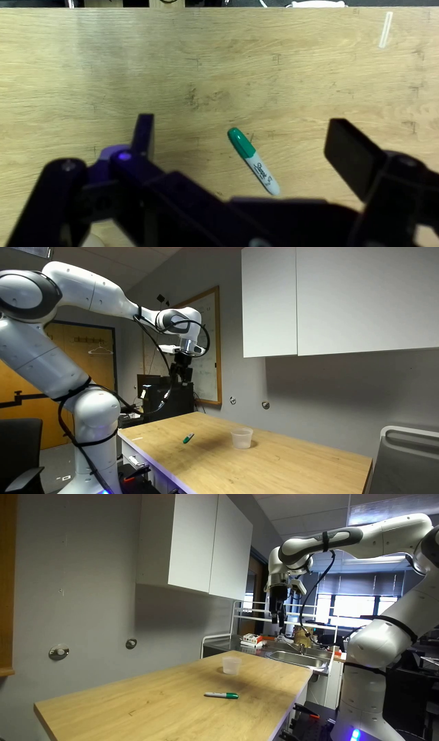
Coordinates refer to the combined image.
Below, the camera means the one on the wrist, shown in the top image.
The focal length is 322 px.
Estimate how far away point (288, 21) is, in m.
0.484
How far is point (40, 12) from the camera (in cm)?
42.4
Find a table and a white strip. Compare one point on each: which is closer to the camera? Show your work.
Table: pixel (21, 71), depth ~ 43.3 cm
White strip: pixel (385, 29), depth ~ 51.8 cm
Compare the depths: 43.3 < 51.8
Closer to the camera: table
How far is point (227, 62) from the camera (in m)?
0.480
